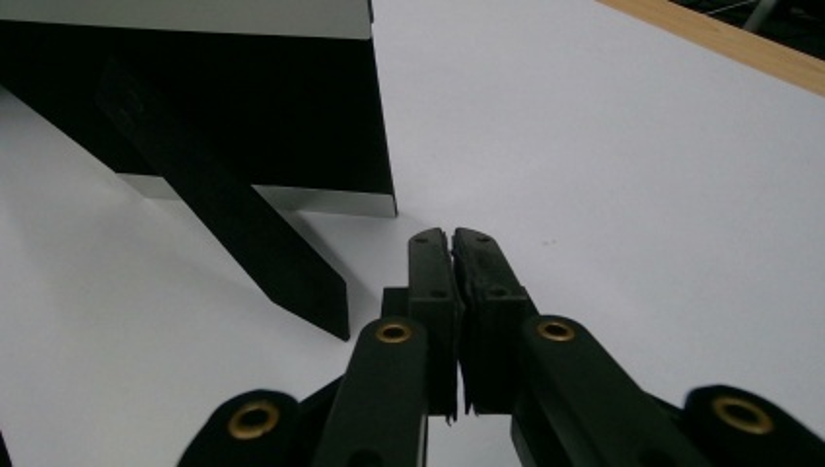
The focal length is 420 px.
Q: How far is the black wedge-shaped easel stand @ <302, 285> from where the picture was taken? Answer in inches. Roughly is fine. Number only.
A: 7
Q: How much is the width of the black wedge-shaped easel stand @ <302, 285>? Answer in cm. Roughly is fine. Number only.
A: 2
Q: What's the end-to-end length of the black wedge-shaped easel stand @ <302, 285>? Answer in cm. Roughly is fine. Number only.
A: 14
